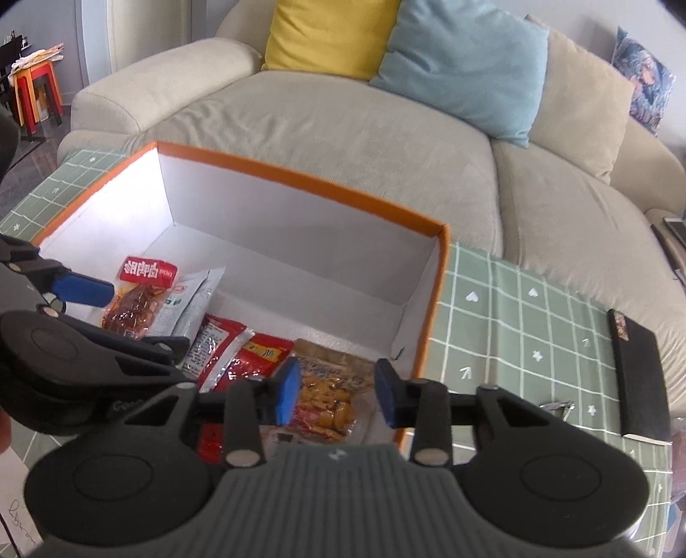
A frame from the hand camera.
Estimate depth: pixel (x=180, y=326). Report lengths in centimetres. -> Maybe 24 centimetres.
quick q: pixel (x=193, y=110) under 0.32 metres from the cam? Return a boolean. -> False
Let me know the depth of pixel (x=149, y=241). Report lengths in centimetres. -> Looks like 31 centimetres.
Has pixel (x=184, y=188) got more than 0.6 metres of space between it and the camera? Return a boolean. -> False
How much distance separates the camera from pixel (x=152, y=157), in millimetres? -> Depth: 262 millimetres.
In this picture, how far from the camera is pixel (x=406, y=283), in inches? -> It's about 11 inches away.
